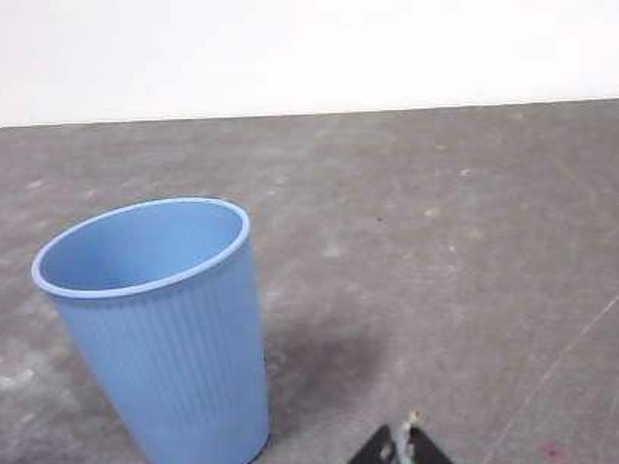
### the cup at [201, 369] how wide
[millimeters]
71 mm

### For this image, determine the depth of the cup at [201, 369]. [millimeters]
265 mm

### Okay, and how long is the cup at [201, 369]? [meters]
0.122 m

